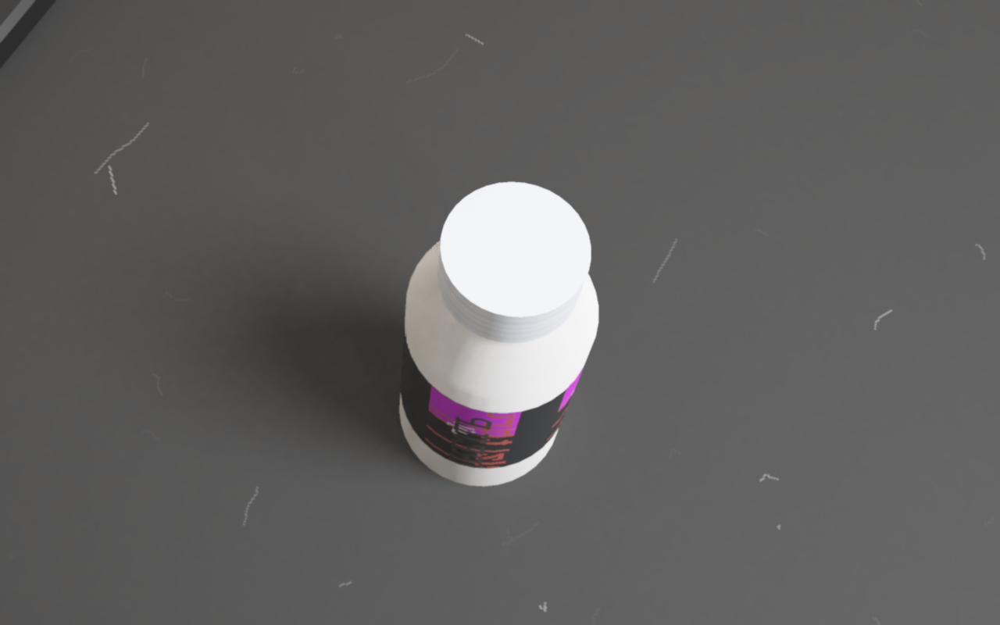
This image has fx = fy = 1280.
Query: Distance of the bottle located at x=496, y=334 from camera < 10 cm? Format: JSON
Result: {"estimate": false}
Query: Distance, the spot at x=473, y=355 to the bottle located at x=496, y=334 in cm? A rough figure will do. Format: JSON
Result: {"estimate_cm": 1}
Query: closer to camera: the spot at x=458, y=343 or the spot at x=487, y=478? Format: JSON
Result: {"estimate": "spot at x=458, y=343"}
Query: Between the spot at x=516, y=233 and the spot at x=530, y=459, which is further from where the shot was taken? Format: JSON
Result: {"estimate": "spot at x=530, y=459"}
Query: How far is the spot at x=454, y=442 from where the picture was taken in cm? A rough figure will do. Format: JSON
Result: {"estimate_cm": 30}
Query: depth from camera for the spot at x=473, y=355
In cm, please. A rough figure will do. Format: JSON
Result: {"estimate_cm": 26}
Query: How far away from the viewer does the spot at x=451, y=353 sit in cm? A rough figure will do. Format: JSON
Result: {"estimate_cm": 27}
